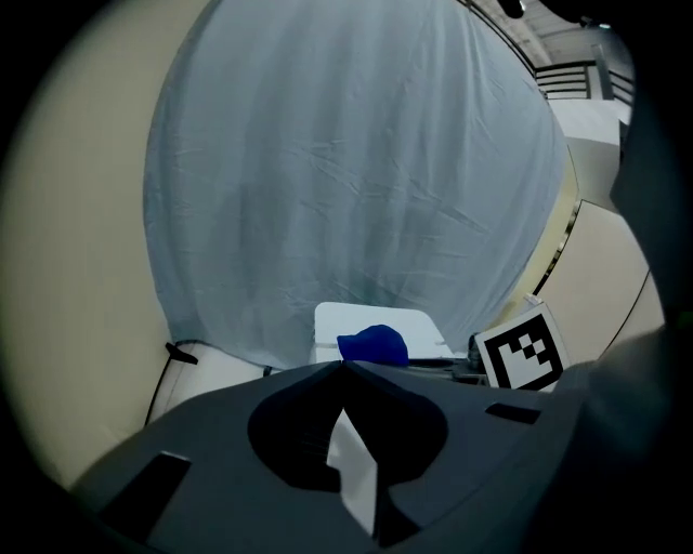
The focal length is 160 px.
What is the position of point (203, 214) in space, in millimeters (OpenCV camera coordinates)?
(-422, -171, 373)

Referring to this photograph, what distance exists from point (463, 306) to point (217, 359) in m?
1.112

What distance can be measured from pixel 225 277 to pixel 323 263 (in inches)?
12.53

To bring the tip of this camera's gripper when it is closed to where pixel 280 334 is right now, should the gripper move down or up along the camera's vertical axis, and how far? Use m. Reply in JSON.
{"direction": "down", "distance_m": 0.173}

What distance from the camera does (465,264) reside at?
21.79 inches

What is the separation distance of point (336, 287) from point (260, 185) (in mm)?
365

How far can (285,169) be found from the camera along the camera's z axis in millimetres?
369

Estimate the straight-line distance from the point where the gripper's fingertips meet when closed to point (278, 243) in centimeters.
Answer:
40.7

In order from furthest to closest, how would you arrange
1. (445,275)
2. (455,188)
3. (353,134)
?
(445,275)
(455,188)
(353,134)

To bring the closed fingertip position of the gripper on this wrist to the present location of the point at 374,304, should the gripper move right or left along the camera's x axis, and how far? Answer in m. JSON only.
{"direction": "right", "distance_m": 0.085}

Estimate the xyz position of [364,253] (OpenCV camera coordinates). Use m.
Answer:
(0.052, -0.057, 0.481)

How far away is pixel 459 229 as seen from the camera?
49.5 centimetres

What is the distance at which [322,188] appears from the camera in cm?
40.0

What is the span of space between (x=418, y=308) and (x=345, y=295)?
0.958ft

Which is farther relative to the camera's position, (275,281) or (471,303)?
(471,303)

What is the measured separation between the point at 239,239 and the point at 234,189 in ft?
0.463

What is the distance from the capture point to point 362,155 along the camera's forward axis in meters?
0.378

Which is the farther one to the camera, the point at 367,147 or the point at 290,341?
the point at 290,341

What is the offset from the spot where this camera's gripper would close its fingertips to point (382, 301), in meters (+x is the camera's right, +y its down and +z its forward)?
(0.115, 0.044, 0.440)

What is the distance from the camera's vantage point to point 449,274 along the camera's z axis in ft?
1.823

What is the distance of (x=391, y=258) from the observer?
1.629 ft

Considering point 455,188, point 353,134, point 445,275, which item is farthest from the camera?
point 445,275

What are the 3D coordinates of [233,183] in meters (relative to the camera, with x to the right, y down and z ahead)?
(-0.310, -0.245, 0.360)

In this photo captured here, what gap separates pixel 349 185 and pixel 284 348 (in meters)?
0.611

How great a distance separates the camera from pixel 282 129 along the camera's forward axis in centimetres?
32.5

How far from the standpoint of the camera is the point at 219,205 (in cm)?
37.4
